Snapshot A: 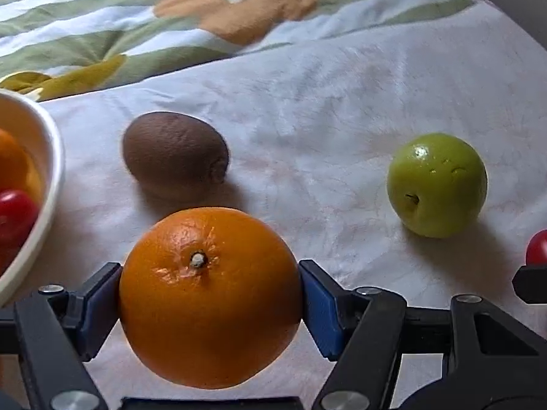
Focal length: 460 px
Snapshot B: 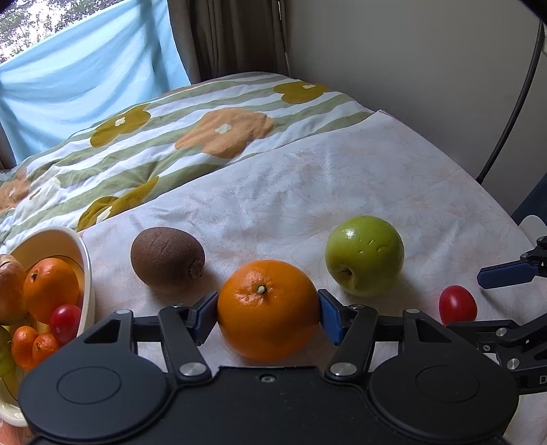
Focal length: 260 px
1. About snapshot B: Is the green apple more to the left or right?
right
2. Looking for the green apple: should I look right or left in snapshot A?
right
